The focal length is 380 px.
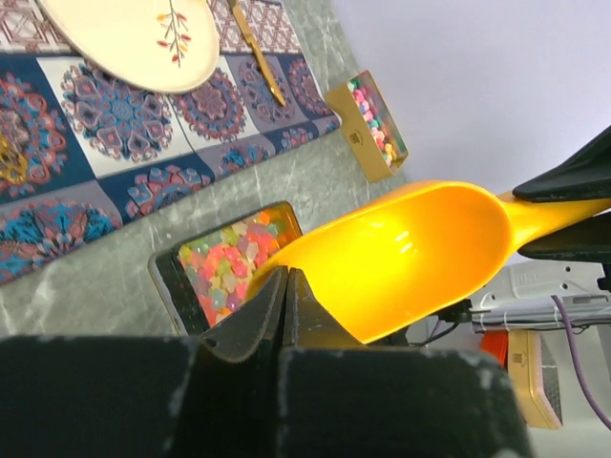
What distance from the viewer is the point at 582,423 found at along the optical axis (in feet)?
3.25

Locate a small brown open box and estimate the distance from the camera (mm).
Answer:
(368, 129), 660 mm

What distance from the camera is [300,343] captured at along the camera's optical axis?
2.97 inches

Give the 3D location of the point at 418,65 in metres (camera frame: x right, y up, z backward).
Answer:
(0.239, 0.347, -0.775)

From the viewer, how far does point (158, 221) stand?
1.247 ft

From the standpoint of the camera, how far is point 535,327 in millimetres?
859

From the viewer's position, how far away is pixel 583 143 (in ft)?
2.26

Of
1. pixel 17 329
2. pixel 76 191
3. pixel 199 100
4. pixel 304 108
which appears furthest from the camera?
pixel 304 108

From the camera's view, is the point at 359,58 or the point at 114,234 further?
the point at 359,58

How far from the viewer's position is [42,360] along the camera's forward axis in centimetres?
3.3

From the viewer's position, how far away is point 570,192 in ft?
0.51

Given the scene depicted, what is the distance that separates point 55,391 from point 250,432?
0.04 meters

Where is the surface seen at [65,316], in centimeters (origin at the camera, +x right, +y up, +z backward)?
(-19.5, -6.9, -30.2)

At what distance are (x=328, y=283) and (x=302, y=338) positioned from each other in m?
0.09

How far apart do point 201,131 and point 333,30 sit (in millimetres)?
458

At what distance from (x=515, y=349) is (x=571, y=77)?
60.6cm

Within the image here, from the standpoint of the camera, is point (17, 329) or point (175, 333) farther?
point (175, 333)

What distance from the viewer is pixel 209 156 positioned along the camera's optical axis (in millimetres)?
437
